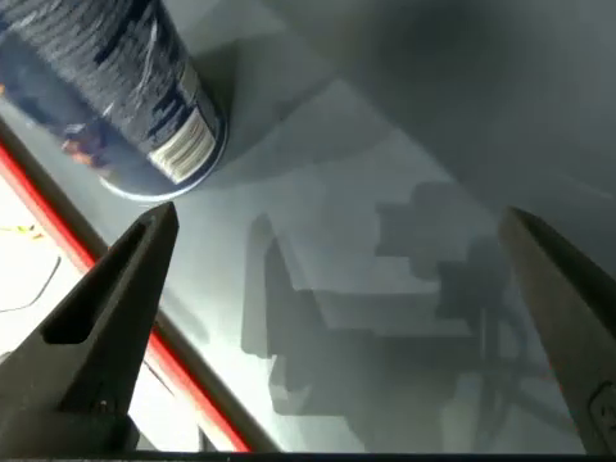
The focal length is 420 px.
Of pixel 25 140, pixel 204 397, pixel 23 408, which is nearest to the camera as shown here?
pixel 23 408

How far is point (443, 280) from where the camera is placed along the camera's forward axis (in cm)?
19.3

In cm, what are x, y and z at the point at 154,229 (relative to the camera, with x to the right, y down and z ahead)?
(-3.9, 0.0, 10.7)

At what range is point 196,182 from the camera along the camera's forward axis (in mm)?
217

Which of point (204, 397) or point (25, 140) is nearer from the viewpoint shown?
point (204, 397)

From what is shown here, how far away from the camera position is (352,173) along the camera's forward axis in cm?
20.7

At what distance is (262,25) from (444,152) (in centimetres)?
12.1

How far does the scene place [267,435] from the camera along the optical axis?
18.4 cm

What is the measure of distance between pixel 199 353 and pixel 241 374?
22 mm

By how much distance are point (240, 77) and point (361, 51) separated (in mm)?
66

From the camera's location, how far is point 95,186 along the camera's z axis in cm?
24.7

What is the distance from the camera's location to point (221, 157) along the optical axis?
217 millimetres

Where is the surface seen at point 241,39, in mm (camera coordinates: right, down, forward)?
(-36, -105, 229)

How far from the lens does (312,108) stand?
21.6cm

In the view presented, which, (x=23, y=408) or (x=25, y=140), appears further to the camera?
(x=25, y=140)

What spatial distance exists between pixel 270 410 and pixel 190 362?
0.043m

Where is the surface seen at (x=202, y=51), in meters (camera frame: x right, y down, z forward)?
(-0.059, -0.100, 0.234)

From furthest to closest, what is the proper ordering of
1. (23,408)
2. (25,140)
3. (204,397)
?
(25,140) > (204,397) > (23,408)

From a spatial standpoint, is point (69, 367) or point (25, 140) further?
point (25, 140)

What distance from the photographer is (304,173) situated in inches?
8.20

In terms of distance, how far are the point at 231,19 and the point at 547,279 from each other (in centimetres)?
21.2

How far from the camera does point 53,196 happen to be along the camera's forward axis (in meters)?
0.248

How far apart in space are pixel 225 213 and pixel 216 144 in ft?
0.119
